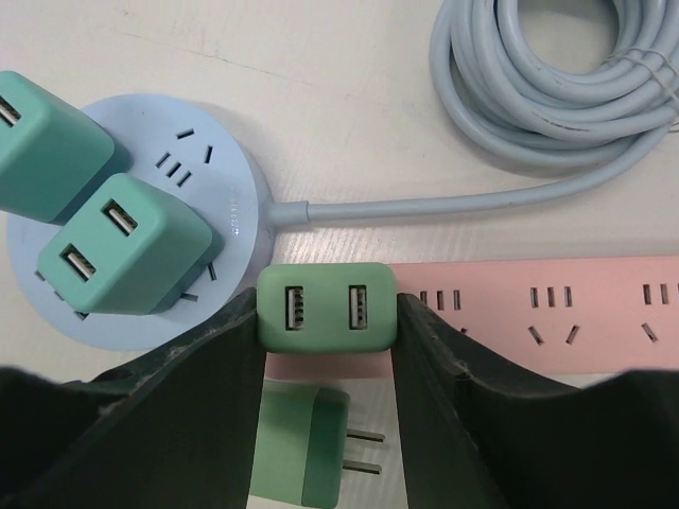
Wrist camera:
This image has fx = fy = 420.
From the hand's current position, the pink power strip is to the right.
The camera sees the pink power strip at a depth of 157 mm.
